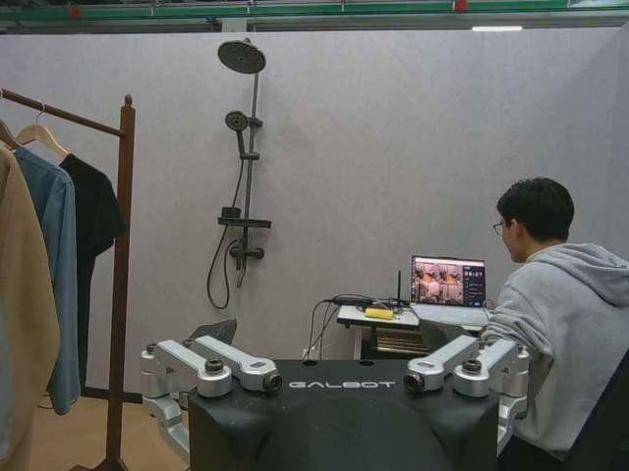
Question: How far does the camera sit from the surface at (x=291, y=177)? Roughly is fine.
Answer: 2.1 m

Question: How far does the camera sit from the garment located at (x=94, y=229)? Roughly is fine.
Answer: 1.1 m

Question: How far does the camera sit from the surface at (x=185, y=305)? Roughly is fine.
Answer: 2.2 m

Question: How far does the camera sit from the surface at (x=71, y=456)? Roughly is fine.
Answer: 1.7 m

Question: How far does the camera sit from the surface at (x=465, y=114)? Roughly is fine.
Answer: 2.0 m

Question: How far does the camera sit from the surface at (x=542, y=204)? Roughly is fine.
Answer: 1.0 m

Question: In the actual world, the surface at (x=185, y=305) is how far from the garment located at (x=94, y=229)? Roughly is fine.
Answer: 1.2 m

